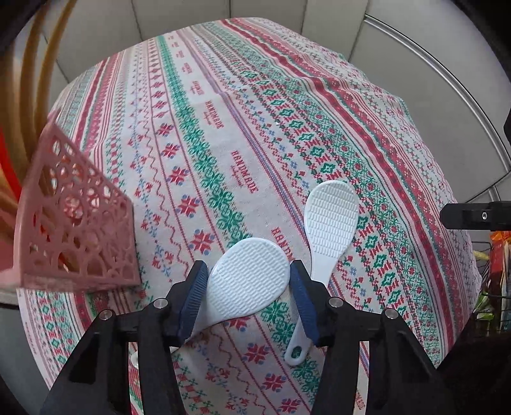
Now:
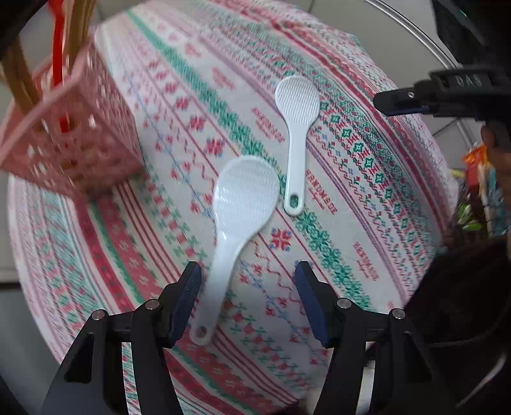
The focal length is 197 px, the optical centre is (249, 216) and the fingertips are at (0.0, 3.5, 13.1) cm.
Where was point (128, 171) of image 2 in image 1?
[124, 283]
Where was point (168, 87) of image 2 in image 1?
[175, 176]
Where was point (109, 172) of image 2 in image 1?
[107, 277]
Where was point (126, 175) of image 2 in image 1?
[123, 286]
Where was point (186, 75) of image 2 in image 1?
[199, 158]
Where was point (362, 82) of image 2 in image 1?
[409, 175]
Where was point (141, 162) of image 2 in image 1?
[137, 276]
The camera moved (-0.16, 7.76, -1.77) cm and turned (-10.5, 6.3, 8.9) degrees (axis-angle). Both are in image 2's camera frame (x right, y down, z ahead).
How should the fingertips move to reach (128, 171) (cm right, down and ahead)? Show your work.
Same point in image 1: (124, 283)
Lens distortion: too large to triangulate
Estimated depth ≈ 12.6 cm
Right of the camera ≈ -9.3 cm
Down from the camera ≈ -3.4 cm
Offset = (right, down, depth) - fingertips = (-9.3, -3.4, 12.6) - (0.0, 3.5, 13.1) = (-9.3, -6.9, -0.5) cm
If I closed now, would that point be between the fingertips? no
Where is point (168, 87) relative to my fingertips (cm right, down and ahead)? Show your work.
Same point in image 1: (175, 176)
Lens distortion: too large to triangulate
Estimated depth ≈ 15.1 cm
Right of the camera ≈ -8.0 cm
Down from the camera ≈ -12.6 cm
Offset = (right, down, depth) - fingertips = (-8.0, -12.6, 15.1) - (0.0, 3.5, 13.1) = (-8.0, -16.1, 2.0) cm
If I closed now, would that point be between the fingertips? no
